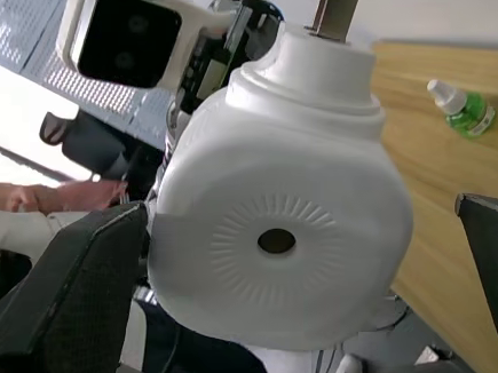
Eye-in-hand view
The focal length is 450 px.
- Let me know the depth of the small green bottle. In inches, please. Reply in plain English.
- 20 inches, roughly.
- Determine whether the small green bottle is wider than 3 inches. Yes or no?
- No
